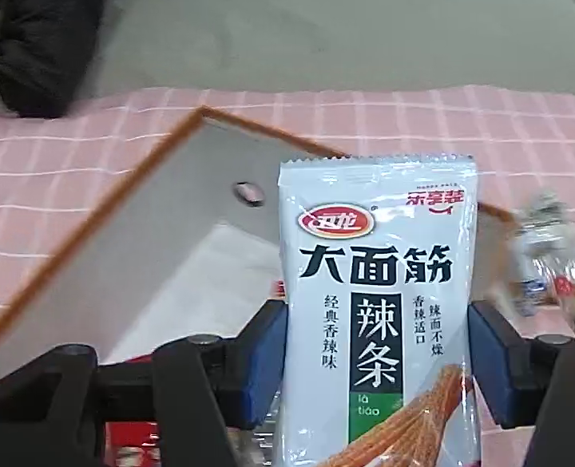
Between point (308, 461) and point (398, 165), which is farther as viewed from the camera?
point (398, 165)

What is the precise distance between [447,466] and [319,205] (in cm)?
8.1

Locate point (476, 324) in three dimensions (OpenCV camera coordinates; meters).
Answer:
(0.045, 0.023, 0.138)

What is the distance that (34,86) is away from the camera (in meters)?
0.540

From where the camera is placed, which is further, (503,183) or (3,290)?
(503,183)

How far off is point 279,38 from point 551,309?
1.363ft

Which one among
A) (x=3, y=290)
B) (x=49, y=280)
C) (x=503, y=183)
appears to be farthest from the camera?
(x=503, y=183)

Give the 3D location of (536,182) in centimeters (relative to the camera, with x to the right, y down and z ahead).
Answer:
(21.7, -4.3, 48.8)

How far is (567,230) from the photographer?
38.7 cm

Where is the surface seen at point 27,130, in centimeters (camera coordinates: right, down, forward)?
(-26.5, -9.6, 55.4)

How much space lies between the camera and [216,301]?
0.424 m

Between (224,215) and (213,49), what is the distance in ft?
0.848

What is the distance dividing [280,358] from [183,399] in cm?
5.4

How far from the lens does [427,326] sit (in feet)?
0.493

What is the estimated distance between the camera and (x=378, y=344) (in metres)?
0.150

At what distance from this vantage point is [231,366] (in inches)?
4.45

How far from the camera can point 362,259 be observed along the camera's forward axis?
0.534 ft

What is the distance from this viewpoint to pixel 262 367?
0.402ft

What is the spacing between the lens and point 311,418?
0.142m

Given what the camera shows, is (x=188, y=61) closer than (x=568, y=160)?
No

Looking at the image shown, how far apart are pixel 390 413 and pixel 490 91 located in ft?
1.701

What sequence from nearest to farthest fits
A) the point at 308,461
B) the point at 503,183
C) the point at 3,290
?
the point at 308,461
the point at 3,290
the point at 503,183
